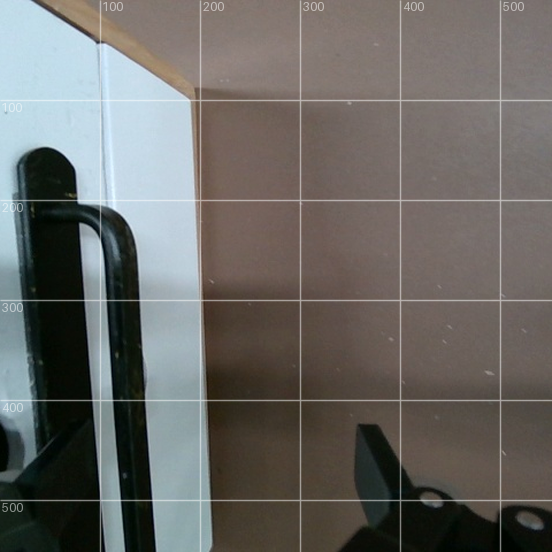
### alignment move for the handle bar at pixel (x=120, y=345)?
3.7 cm to the left / 3.9 cm up

